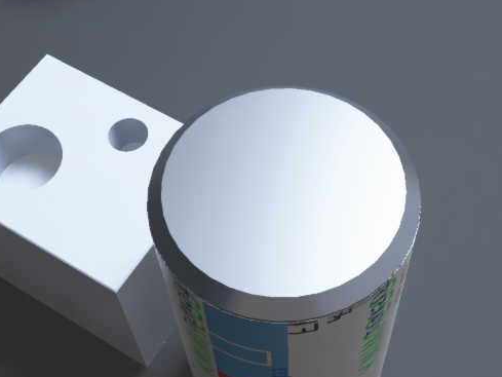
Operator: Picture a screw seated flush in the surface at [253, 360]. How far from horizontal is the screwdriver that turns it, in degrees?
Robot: 0
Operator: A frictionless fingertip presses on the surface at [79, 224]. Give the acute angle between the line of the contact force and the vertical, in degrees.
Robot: 0
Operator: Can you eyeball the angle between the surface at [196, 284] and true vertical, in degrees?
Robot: 45
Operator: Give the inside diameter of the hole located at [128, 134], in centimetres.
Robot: 1.3
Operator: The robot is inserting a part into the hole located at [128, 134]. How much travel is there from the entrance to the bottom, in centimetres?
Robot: 1.4
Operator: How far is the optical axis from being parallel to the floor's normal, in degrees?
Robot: 32
